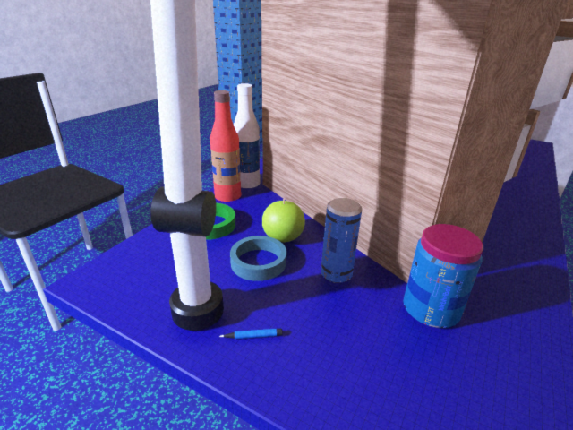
- What's the depth to the bottle located at 247,138?
- ~0.839 m.
- Using depth, how far is the bottle located at 247,138 from the surface at 307,150?
- ~0.168 m.
- How far into the scene is the can located at 340,239, counting from the camera?
- ~0.571 m.
- Find the distance between the surface at 415,236 and the camera.
- ~0.580 m.
